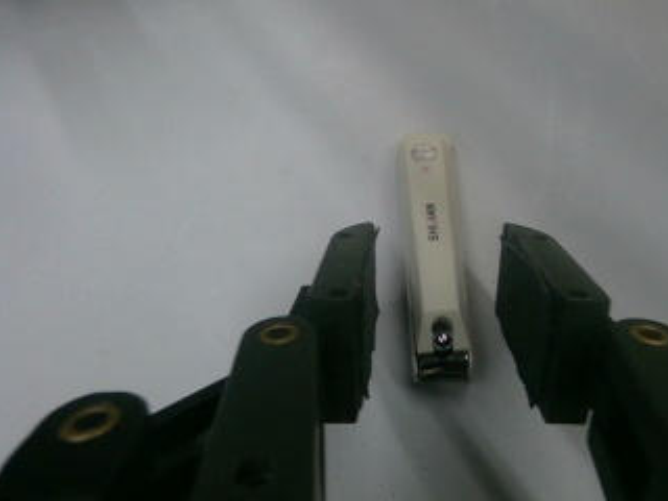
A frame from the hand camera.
### Does the nail clipper fit in 3 cm of space side to side?
Yes

